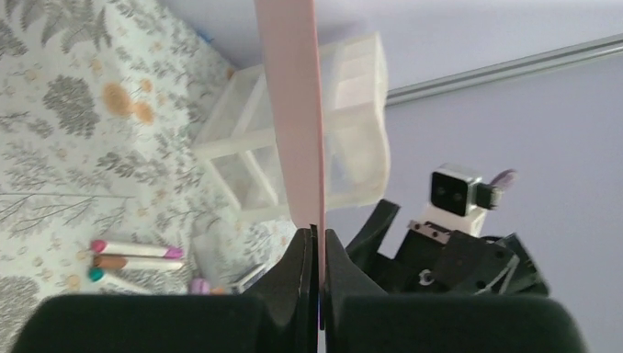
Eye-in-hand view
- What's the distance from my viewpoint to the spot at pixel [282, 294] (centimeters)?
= 8
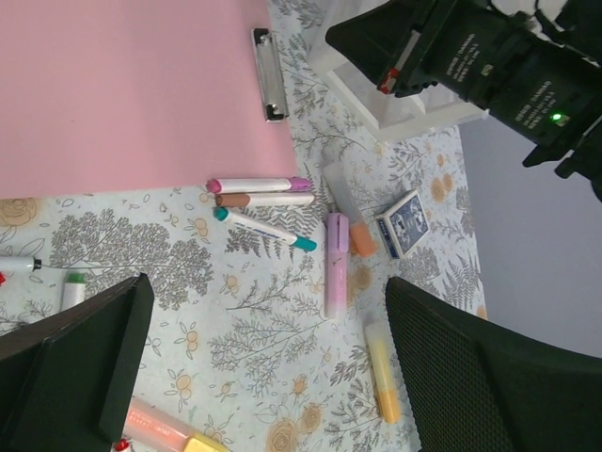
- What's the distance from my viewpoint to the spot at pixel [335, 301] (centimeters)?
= 44
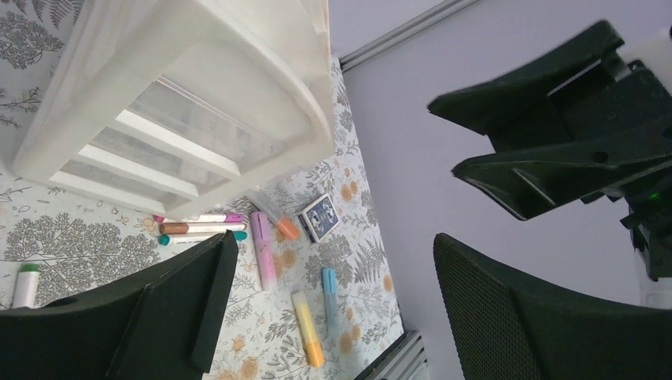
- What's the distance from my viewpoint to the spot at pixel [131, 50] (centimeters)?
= 19
